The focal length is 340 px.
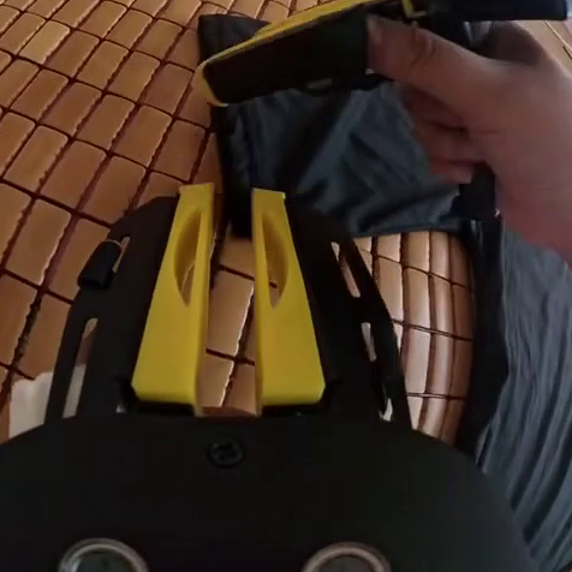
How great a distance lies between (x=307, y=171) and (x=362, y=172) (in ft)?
0.159

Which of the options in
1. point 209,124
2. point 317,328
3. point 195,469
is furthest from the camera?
point 209,124

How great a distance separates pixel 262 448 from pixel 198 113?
20.1cm

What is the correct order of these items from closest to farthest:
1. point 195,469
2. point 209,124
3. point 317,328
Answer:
point 195,469, point 317,328, point 209,124

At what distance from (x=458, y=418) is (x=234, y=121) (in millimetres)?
264

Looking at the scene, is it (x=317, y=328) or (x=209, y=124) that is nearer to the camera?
(x=317, y=328)

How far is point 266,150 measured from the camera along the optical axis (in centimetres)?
20.1

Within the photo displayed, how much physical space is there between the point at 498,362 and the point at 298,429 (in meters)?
0.243

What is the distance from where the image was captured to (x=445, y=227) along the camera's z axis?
0.254 meters

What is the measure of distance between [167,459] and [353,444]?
0.102 ft

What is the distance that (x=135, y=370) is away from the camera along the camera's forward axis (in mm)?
67

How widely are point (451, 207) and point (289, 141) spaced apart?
0.146 metres

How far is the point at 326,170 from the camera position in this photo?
215mm

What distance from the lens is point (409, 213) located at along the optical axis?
23.6 centimetres

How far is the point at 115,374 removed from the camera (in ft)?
0.213

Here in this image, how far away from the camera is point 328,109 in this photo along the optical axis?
8.70 inches

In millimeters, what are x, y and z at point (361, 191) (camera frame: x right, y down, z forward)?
(53, -63, 226)

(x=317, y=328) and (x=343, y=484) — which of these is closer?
(x=343, y=484)

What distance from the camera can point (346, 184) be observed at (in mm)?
222

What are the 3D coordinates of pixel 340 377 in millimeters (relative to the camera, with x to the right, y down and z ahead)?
(12, 20, 72)

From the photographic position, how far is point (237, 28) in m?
0.208

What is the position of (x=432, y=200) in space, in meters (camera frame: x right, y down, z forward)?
(0.115, -0.061, 0.246)
